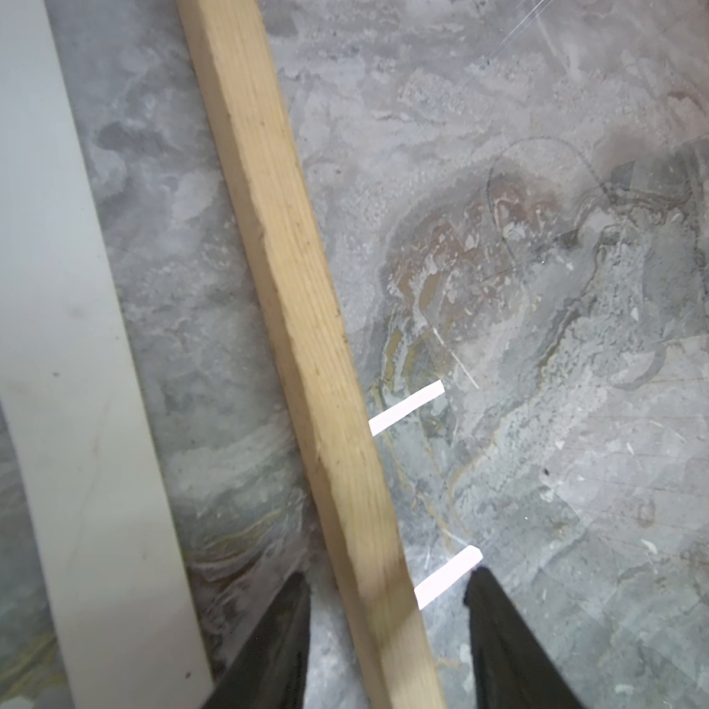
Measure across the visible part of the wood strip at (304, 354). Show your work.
Physical span ~ 1.9 cm
Opposite edges: (276, 362), (347, 343)
Span in the image = sqrt((347 - 276)**2 + (362 - 343)**2) = 73 px
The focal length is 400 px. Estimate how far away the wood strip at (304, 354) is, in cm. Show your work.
Distance from the camera = focal length * physical span / span in the image = 400 * 1.9 / 73 = 10.4 cm
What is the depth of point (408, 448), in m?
0.127
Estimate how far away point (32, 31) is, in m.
0.091
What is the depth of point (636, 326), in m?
0.187
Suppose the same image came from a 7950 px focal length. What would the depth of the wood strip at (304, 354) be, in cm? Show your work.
Distance from the camera = focal length * physical span / span in the image = 7950 * 1.9 / 73 = 206.9 cm
